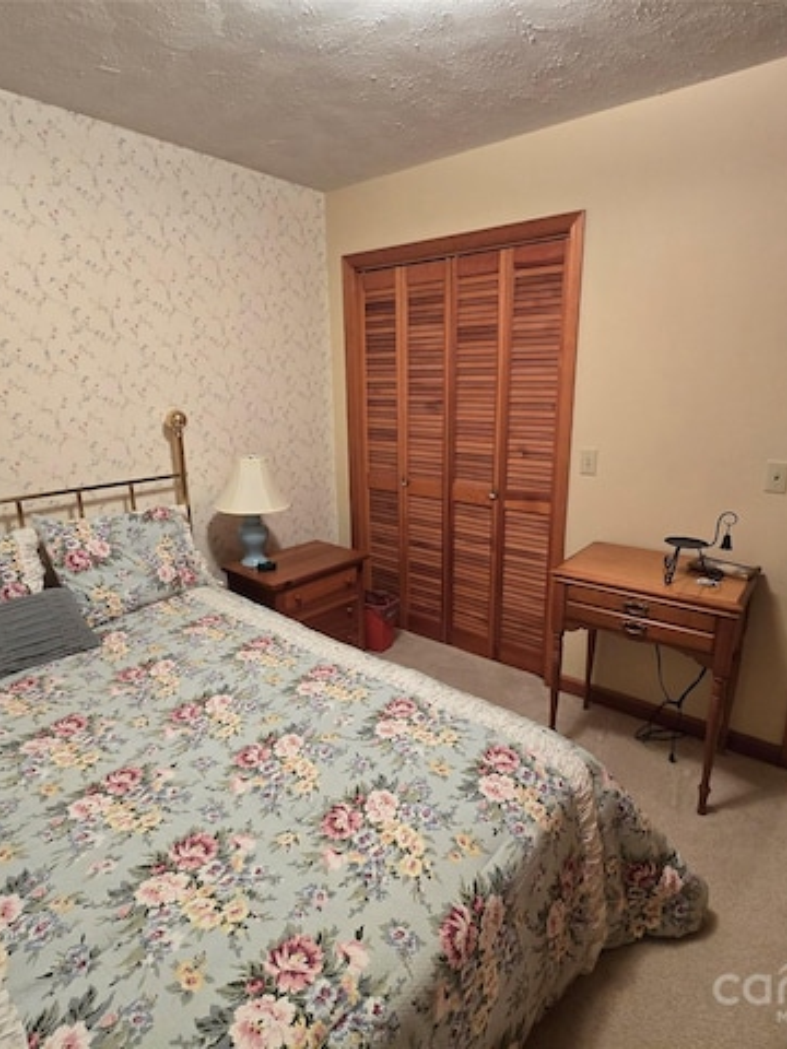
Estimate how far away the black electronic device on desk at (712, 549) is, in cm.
202.1
